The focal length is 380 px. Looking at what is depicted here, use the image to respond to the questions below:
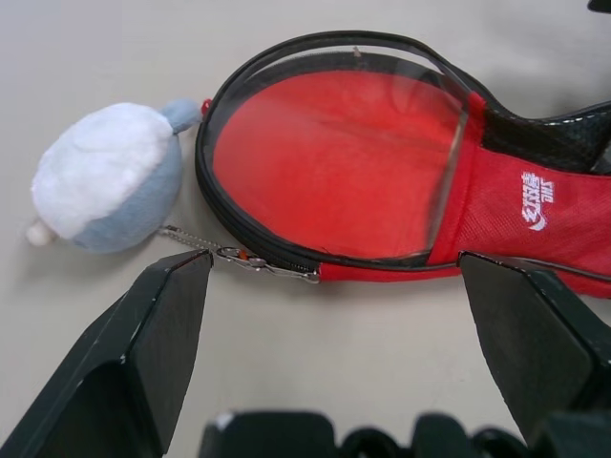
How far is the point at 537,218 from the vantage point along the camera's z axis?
179mm

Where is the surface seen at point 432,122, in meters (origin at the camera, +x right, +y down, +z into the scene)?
(0.076, -0.065, 0.224)

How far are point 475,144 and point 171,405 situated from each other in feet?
0.65

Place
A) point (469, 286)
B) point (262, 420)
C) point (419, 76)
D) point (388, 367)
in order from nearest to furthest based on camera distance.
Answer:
point (262, 420)
point (469, 286)
point (388, 367)
point (419, 76)

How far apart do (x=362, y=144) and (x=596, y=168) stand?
12.0 centimetres

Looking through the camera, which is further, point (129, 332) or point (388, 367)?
point (388, 367)

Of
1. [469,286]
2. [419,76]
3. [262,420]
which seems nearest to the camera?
[262,420]

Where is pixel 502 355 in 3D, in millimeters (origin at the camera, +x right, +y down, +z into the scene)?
(43, 28, 82)

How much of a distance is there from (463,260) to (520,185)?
107 millimetres

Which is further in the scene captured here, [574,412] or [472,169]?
[472,169]

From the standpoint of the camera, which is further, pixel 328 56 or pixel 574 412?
pixel 328 56

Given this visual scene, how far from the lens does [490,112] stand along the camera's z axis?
202 millimetres

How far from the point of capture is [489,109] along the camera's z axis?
203 mm

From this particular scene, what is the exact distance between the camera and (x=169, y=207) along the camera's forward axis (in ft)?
0.69

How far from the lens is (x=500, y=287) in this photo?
0.276 feet

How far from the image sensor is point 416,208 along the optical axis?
199 mm

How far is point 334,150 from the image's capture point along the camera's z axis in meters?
0.22

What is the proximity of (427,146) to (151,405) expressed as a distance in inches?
7.80

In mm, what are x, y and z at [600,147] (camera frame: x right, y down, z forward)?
(147, -41, 185)

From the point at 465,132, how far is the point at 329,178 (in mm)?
83

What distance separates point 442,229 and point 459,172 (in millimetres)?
36

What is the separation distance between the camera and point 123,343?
0.06 m

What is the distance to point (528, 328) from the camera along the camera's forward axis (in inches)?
2.89
